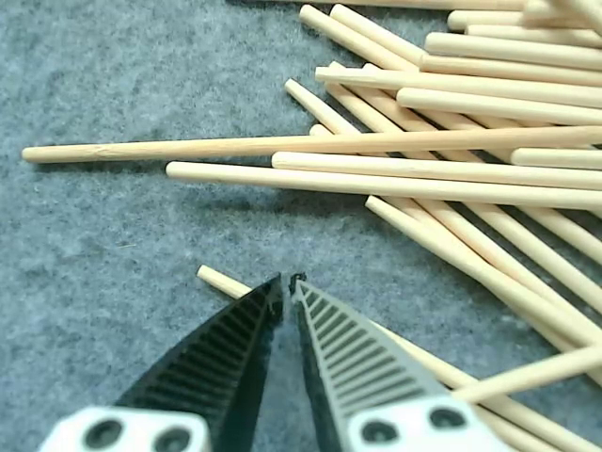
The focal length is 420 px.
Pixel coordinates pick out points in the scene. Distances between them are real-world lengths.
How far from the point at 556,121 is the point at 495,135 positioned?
1.8 centimetres

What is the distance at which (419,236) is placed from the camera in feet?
0.408

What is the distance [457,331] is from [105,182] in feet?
0.405

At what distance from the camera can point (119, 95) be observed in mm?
145

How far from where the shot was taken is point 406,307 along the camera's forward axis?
13.2 centimetres

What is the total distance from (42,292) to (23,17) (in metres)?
0.098

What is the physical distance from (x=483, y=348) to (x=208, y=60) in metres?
0.127

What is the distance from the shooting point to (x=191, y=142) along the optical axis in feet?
0.442

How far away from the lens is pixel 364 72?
5.07 inches

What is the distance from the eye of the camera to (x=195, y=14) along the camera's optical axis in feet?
0.476

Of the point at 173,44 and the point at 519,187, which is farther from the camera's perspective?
the point at 173,44

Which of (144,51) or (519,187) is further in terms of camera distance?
(144,51)

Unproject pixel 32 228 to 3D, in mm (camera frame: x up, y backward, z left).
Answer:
(-1, -145, 91)

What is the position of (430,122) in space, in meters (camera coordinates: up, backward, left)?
(0.032, -0.134, -0.041)

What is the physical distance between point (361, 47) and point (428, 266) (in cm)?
7.2

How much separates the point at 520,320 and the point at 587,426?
0.118 feet

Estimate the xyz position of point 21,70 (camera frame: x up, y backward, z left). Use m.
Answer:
(0.055, -0.149, 0.098)

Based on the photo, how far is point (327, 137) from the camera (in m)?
0.129

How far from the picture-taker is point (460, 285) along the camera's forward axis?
0.429ft

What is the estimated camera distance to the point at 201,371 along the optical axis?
85 millimetres
